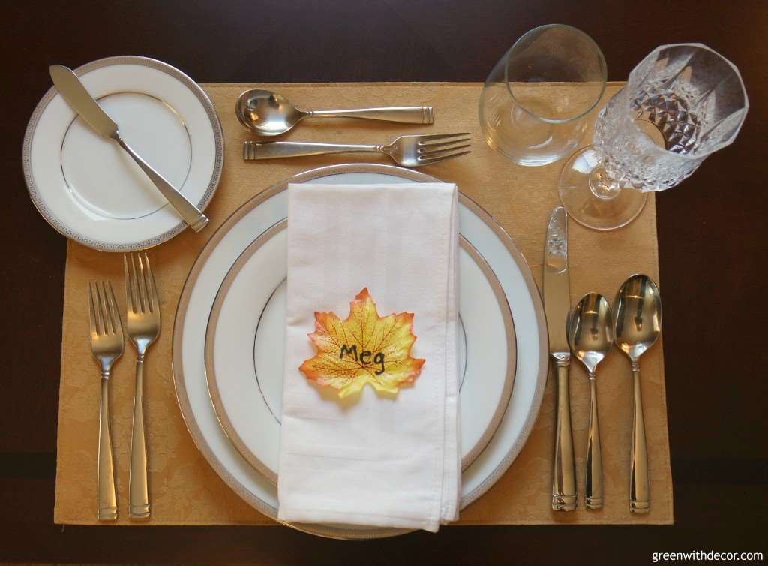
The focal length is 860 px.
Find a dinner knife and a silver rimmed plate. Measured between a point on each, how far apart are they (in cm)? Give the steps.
Dinner knife: pixel (560, 353), depth ≈ 64.6 cm
Silver rimmed plate: pixel (268, 219), depth ≈ 64.6 cm
Gap across the image ≈ 24.2 cm
Depth gap = 64.6 − 64.6 = 0.0 cm
Total distance = √(gap across the image² + depth gap²) = √(24.2² + 0.0²) = 24.2 cm
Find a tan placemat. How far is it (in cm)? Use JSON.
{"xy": [487, 189], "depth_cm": 68.2}
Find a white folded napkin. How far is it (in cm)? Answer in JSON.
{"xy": [370, 422], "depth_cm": 60.3}
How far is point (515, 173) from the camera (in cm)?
68.2
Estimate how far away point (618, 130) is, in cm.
60.8
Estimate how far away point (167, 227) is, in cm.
66.5
